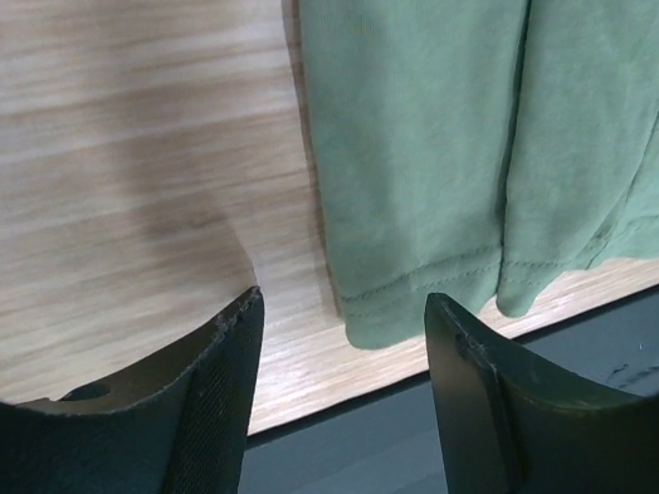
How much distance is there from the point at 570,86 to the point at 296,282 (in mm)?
99

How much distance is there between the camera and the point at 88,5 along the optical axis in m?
0.103

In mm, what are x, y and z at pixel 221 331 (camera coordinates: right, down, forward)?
(-23, 18, 107)

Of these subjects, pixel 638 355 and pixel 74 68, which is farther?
pixel 638 355

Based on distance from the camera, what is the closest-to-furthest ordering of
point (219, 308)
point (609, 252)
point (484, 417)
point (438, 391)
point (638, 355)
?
point (484, 417), point (438, 391), point (219, 308), point (609, 252), point (638, 355)

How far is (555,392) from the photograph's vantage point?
6.9 cm

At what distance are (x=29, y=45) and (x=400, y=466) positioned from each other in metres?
0.208

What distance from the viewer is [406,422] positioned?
0.686 feet

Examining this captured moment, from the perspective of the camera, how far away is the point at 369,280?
15.7cm

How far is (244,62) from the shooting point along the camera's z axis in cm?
11.8

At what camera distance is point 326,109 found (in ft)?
0.415

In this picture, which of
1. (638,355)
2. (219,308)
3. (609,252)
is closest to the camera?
(219,308)

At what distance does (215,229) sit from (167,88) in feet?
0.129

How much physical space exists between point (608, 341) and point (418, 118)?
0.170 metres

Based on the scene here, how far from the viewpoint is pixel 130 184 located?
0.407 ft

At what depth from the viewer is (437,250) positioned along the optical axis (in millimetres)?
160

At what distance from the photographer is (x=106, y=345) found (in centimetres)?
14.5

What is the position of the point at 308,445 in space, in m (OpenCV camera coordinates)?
(-0.008, 0.078, 0.194)

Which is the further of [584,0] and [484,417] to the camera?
[584,0]

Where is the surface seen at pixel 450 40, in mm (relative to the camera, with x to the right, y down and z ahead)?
(32, -54, 127)

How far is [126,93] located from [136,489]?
3.36 inches

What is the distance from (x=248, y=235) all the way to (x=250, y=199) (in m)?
0.011

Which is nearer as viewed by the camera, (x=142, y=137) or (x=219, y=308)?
(x=142, y=137)
